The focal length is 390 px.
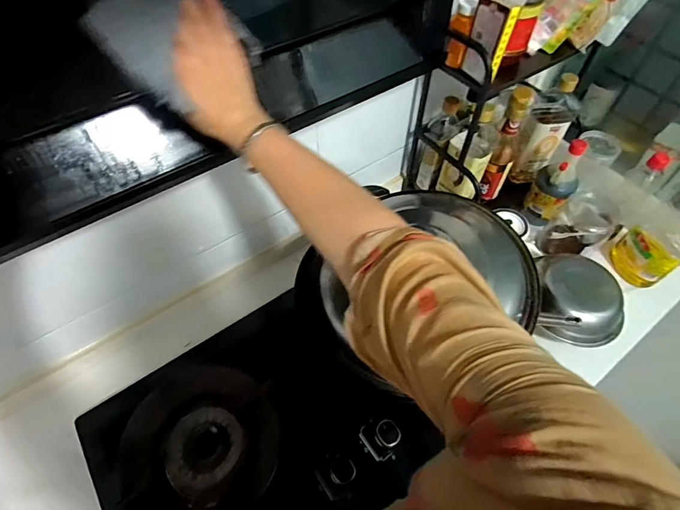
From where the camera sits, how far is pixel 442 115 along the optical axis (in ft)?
2.706

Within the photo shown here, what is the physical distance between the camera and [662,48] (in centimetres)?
78.6

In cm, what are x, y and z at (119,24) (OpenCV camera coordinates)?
(-18.7, -19.6, 33.1)

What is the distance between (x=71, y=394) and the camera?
0.690m

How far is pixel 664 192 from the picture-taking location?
89.0 centimetres

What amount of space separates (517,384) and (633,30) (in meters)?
0.986

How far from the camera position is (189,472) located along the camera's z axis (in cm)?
61.3

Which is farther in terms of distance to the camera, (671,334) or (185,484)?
(671,334)

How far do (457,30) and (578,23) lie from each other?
10.59 inches

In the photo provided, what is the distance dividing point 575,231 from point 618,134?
0.991 feet

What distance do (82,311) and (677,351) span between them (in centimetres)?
135.4

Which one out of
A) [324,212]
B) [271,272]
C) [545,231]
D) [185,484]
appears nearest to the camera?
[324,212]

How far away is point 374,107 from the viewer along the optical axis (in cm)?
93.2

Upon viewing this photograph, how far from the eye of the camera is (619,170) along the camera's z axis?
919 millimetres

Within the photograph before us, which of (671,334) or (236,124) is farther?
(671,334)

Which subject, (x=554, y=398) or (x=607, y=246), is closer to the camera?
(x=554, y=398)

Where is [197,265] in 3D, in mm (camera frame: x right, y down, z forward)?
(-280, 20, 768)

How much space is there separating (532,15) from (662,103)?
0.383 m

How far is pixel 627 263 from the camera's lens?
85.3 cm

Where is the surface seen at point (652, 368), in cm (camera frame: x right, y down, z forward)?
(84.7, 30.7, 106.5)

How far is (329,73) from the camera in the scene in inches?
27.54

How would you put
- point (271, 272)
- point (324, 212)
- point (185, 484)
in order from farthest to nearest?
point (271, 272) > point (185, 484) > point (324, 212)

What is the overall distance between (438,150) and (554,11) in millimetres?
322
